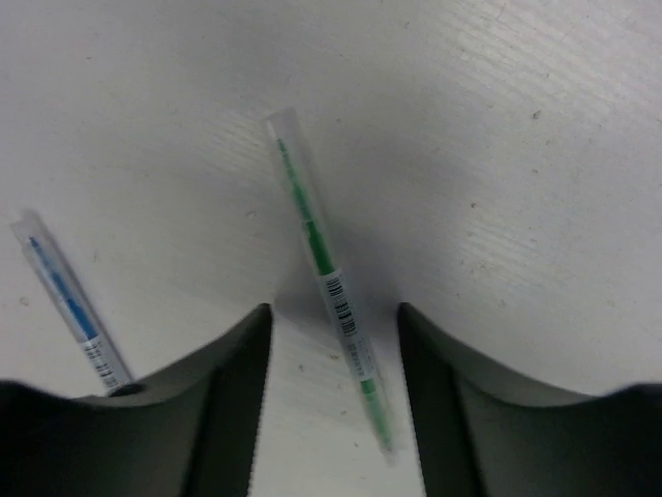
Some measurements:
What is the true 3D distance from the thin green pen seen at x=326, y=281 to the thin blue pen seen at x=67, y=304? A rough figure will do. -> about 108 mm
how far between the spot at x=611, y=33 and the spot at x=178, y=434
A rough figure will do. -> about 135 mm
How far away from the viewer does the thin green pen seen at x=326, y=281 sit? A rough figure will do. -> about 149 mm
